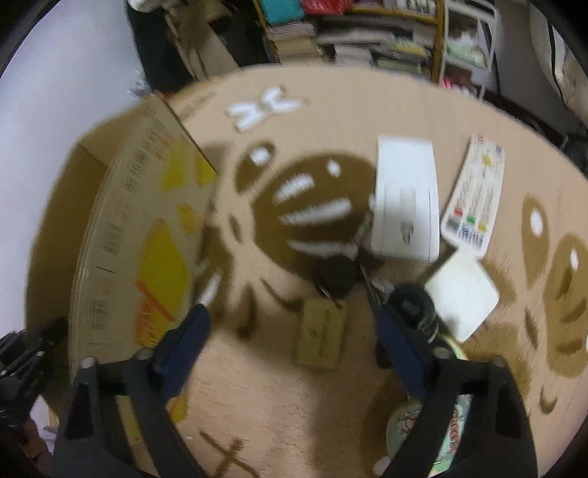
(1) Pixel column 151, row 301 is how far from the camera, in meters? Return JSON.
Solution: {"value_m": 0.127}
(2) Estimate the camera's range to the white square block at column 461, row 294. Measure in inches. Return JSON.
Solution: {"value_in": 4.5}
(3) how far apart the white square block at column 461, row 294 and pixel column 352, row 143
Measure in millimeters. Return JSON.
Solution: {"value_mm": 157}
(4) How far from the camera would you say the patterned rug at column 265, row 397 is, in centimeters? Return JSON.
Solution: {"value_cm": 13.6}
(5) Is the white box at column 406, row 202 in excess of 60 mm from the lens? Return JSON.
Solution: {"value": true}
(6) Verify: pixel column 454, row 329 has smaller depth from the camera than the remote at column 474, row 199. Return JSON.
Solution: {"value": true}
